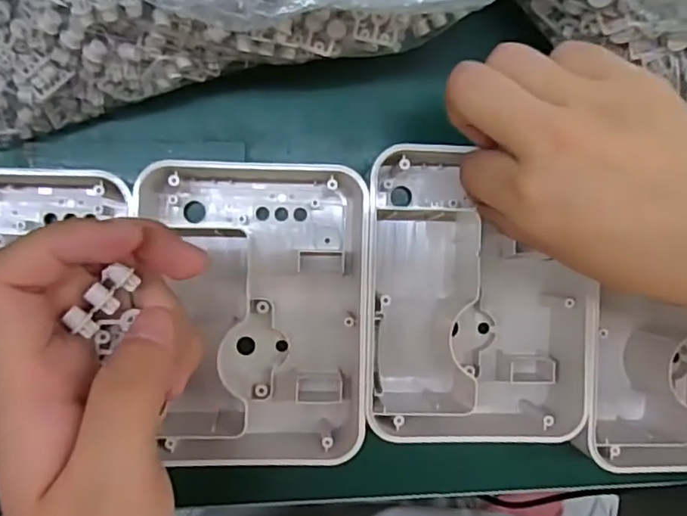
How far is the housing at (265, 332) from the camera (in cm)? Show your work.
Opposite edges: (249, 162), (249, 465)
Actual span ≈ 13.7 cm
Span in the image = 465 - 162 = 303 px
Focal length ≈ 600 px
Distance = focal length · actual span / span in the image = 600 · 13.7 / 303 = 27.1 cm
